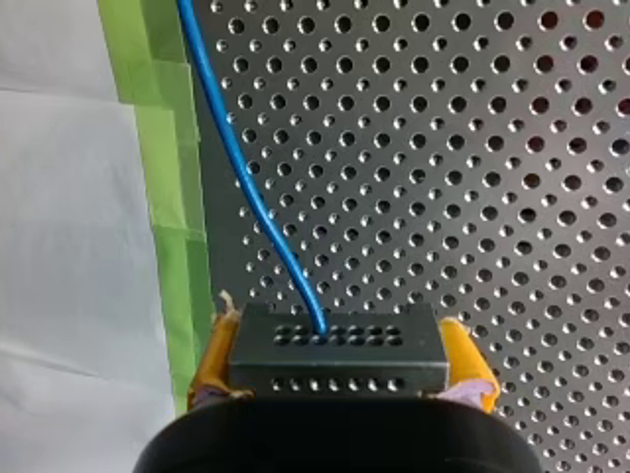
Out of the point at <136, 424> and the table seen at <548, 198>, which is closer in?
Should be the table seen at <548, 198>.
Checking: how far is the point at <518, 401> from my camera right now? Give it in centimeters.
It's 38.2 cm away.
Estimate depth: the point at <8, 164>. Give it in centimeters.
About 42.9 cm from the camera.
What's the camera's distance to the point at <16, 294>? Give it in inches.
Estimated at 19.7 in.
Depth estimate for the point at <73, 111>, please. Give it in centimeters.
38.7 cm.
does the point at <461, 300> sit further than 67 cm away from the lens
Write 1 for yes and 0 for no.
0
